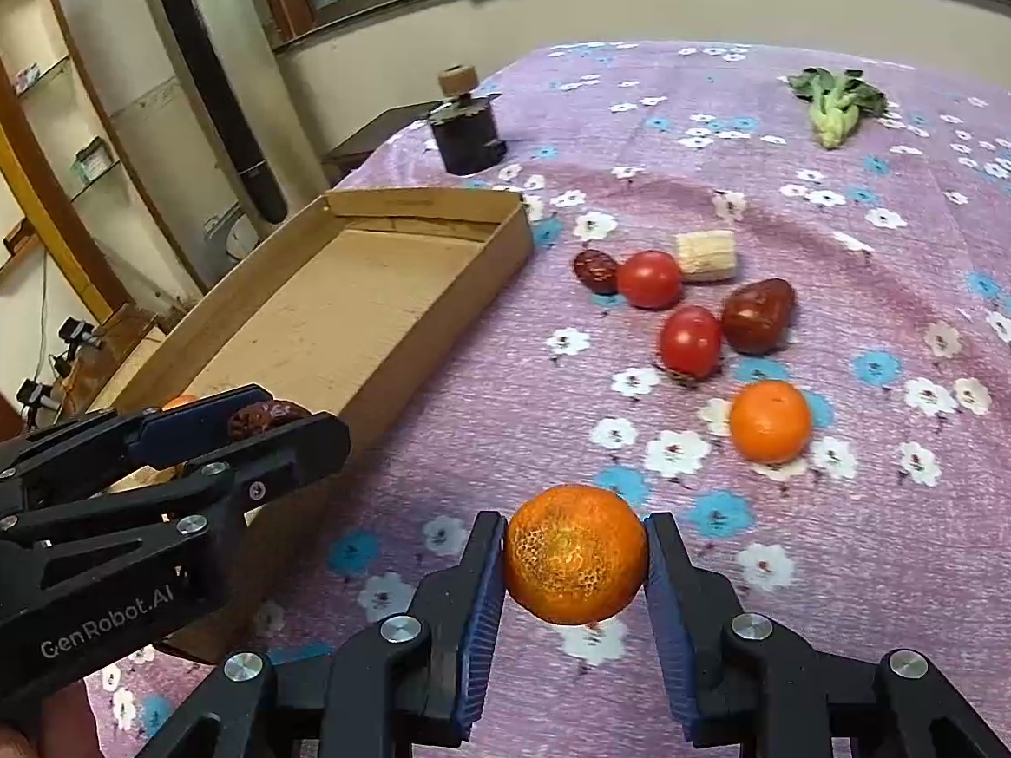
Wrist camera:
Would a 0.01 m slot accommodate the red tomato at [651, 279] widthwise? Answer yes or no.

No

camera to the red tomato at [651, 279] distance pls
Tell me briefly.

Somewhere near 0.260 m.

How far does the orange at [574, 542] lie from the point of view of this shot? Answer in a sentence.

It's about 0.105 m away.

